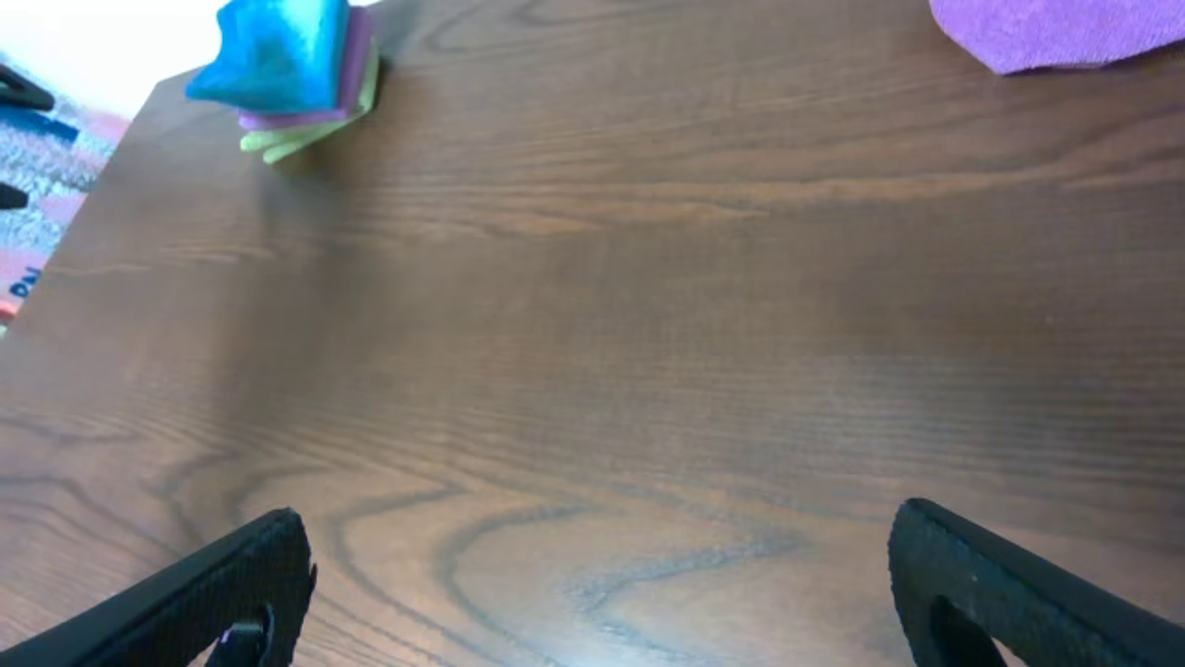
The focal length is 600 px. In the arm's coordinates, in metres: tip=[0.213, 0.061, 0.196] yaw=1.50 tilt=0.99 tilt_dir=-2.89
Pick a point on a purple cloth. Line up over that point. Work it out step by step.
Purple cloth: at (1019, 34)
Going straight down, the gripper lands at: (793, 615)
Error right in the image: about 0.155 m
Error up in the image: about 0.264 m
Image right, in the arm's axes = (cos(yaw), sin(yaw)) = (cos(1.50), sin(1.50)) = (0.071, 0.997)
Image up, in the arm's axes = (-sin(yaw), cos(yaw)) = (-0.997, 0.071)
Move = error right * image right + error up * image up = 0.155 * (0.071, 0.997) + 0.264 * (-0.997, 0.071) = (-0.252, 0.173) m
Target = tip + move = (0.213, 0.061) + (-0.252, 0.173) = (-0.039, 0.234) m
Distance to move = sqrt((-0.252)^2 + 0.173^2) = 0.306 m
Lined up to begin with (within 0.02 m)? 0.306 >= 0.02, so no
